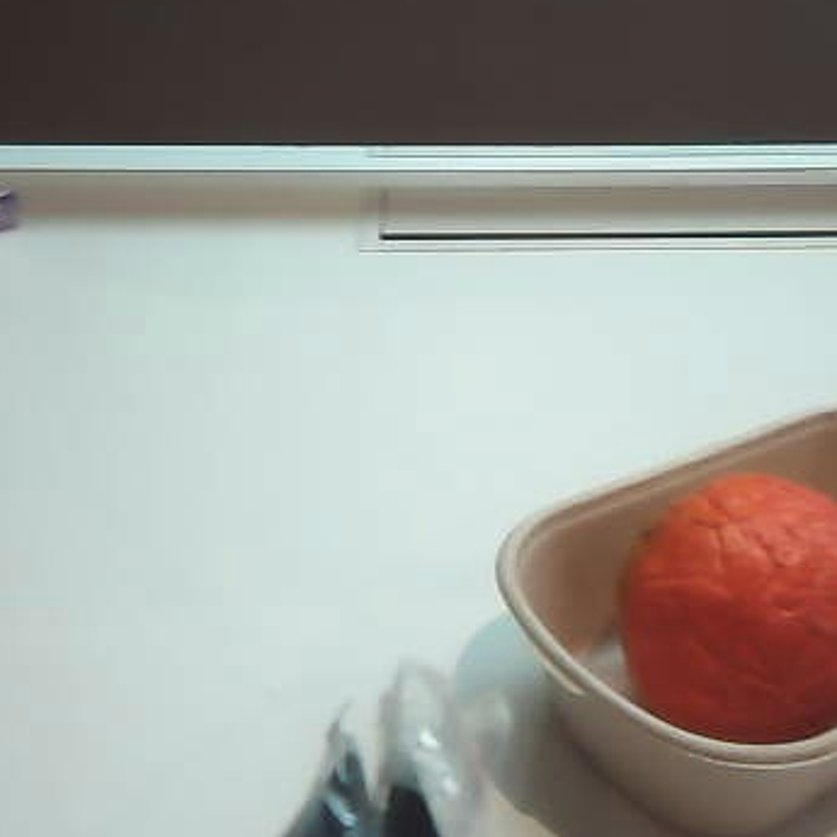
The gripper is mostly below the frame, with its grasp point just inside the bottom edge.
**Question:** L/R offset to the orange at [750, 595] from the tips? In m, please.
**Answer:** 0.076 m to the right

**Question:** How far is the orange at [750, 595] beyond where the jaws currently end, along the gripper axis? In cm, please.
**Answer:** 14.8 cm

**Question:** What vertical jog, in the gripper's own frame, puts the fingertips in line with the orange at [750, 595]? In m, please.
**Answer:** 0.106 m down

